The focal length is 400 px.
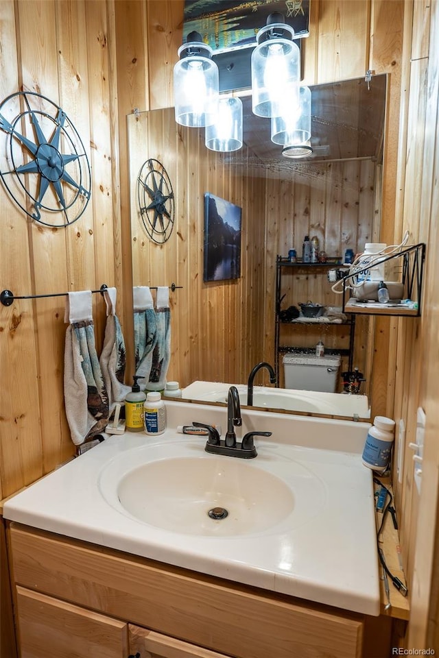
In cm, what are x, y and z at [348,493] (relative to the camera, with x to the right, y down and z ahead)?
(32, 41, 101)

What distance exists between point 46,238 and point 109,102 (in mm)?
614

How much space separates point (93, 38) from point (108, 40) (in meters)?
0.09

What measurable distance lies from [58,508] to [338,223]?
1094 millimetres

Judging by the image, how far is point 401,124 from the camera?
1.11 meters

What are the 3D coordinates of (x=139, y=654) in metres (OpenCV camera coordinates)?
(-0.18, 0.72, 0.89)

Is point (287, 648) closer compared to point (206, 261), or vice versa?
point (287, 648)

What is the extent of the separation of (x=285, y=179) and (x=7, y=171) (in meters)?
0.79

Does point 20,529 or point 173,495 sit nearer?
point 20,529

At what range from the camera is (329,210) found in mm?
1244

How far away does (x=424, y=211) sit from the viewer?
2.41 feet

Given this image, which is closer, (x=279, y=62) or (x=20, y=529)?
(x=20, y=529)

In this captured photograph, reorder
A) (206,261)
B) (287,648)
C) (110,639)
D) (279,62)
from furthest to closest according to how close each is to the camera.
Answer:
(206,261) > (279,62) > (110,639) > (287,648)

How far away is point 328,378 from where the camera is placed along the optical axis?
51.6 inches

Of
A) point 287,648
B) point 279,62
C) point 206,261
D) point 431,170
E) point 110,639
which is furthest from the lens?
point 206,261

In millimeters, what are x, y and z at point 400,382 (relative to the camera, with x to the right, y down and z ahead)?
(439, 130, 974)

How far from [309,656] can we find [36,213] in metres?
1.19

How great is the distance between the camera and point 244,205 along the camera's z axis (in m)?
1.36

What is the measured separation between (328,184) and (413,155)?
36cm

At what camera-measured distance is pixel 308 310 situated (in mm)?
1319

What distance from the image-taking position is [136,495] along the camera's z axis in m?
1.14

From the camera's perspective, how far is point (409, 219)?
924 millimetres

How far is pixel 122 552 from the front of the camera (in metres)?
0.89
